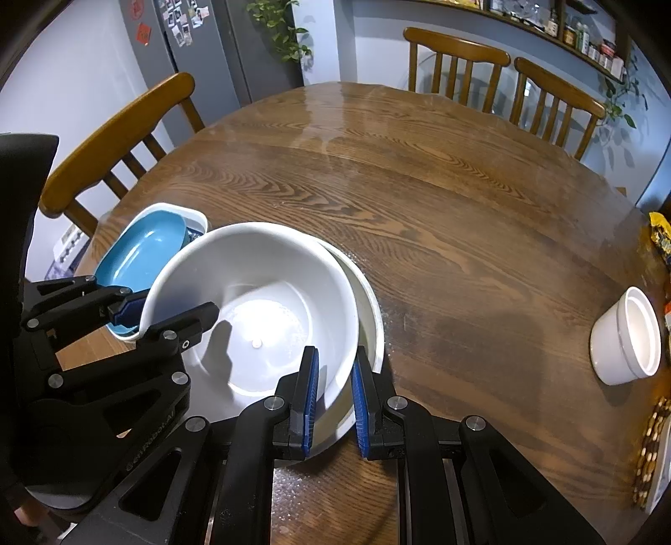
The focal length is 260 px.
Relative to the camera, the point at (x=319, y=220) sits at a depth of 237 millimeters.
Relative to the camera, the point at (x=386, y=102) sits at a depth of 374 millimeters.
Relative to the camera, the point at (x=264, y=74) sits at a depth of 867 millimeters.
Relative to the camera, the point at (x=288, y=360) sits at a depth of 149 millimeters.
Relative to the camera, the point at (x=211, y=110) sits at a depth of 931 millimeters.
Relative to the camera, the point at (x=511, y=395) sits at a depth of 145 millimeters.
